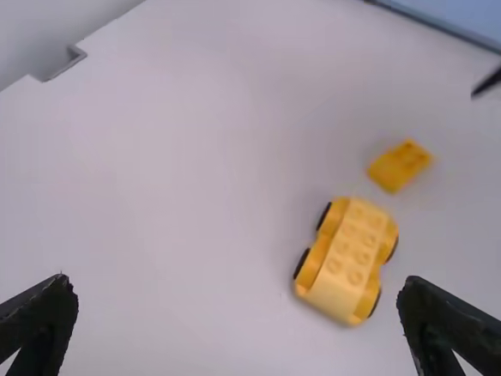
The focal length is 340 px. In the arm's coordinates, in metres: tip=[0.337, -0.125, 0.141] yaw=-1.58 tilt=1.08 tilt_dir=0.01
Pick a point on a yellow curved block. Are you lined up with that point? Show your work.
Yellow curved block: pixel (335, 277)
Spot straight below the gripper: (245, 365)
Error right in the image ≈ 0.066 m
Error up in the image ≈ 0.050 m
Image right, in the arm's axes = (cos(yaw), sin(yaw)) = (cos(-1.58), sin(-1.58)) = (-0.009, -1.000)
Image up, in the arm's axes = (-sin(yaw), cos(yaw)) = (1.000, -0.009)
Move = error right · image right + error up · image up = 0.066 · (-0.009, -1.000) + 0.050 · (1.000, -0.009) = (0.049, -0.066) m
New position = tip + move = (0.337, -0.125) + (0.049, -0.066) = (0.386, -0.191) m
Distance to move = √(0.049² + (-0.066)²) = 0.082 m
Lined up (within 0.02 m)? 0.082 ≥ 0.02, so no
